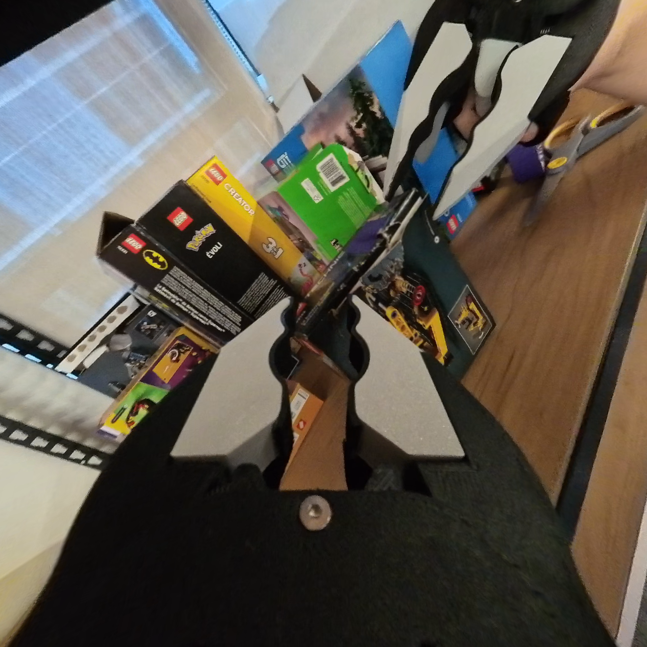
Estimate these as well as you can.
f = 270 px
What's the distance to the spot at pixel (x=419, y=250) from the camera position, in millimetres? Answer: 181 millimetres.
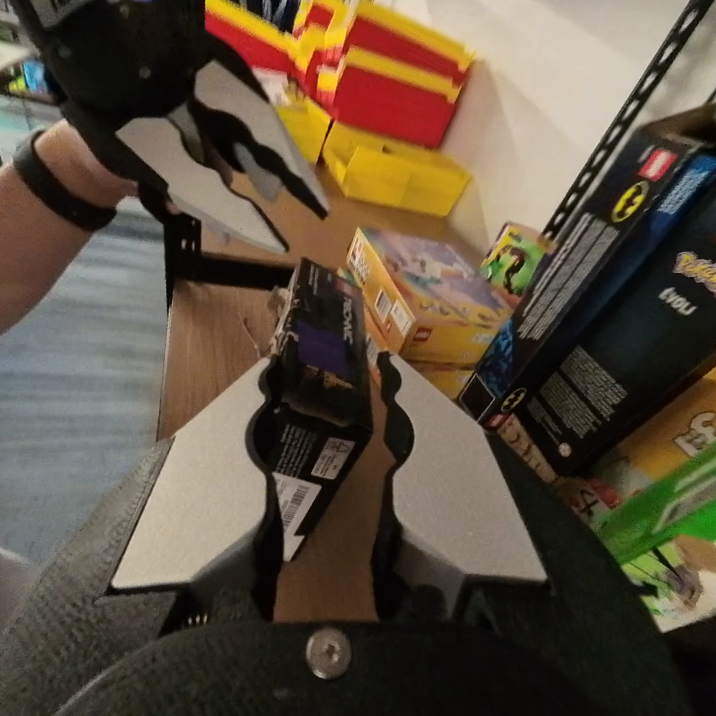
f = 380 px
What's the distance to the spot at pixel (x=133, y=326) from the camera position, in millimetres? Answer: 2023 millimetres.
